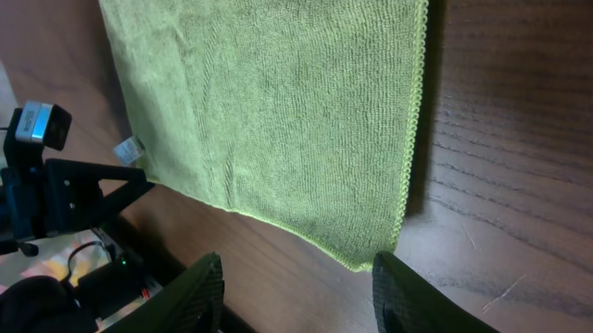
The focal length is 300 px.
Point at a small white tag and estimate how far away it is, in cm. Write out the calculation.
Position in the image: (128, 151)
Endpoints: (118, 159), (140, 143)
Size in the image = sqrt((140 - 118)^2 + (159 - 143)^2) = 27 px
Physical size: about 2.7 cm
Distance = focal length * physical size / size in the image = 300 * 2.7 / 27 = 30.0 cm
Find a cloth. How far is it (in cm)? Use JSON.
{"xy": [272, 83], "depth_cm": 18.3}
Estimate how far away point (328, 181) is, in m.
0.18
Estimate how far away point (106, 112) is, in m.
0.37
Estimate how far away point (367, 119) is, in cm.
15.0
